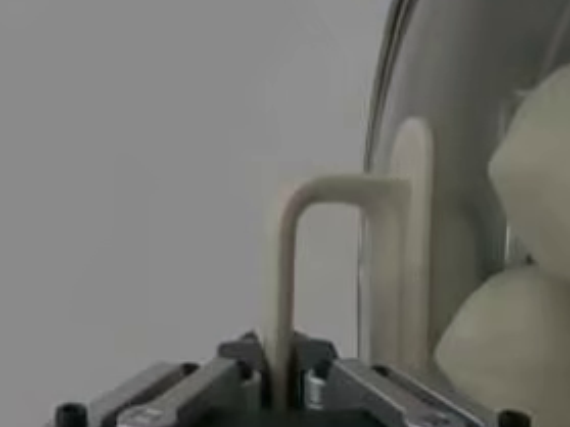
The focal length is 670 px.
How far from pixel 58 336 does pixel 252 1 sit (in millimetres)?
320

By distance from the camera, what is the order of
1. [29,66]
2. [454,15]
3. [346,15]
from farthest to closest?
[346,15]
[29,66]
[454,15]

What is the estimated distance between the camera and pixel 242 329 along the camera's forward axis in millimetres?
520

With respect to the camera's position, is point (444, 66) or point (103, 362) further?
point (103, 362)

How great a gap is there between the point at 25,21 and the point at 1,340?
0.262 m

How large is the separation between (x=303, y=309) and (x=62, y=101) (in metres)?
0.257

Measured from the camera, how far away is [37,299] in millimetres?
502

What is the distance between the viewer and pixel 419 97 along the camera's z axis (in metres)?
0.291

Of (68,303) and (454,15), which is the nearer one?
(454,15)

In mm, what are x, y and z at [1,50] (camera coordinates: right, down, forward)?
(-237, -136, 540)

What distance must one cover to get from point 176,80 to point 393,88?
0.303m

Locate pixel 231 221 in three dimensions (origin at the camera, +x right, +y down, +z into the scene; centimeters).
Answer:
(-4.3, 0.6, 53.5)

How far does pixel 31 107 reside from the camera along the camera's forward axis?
1.747 feet

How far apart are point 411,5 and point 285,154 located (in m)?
0.297

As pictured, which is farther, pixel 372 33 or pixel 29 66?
pixel 372 33

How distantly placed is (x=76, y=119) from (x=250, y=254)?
7.01 inches

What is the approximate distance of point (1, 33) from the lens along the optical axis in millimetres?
543

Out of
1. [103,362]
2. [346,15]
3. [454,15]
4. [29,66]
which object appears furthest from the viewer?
[346,15]

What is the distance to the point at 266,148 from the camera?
1.808 ft

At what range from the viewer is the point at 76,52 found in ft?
1.797

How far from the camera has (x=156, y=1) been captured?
566 millimetres

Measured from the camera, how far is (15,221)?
0.512 metres

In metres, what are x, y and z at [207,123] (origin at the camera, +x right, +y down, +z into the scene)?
(-0.064, -0.074, 0.549)
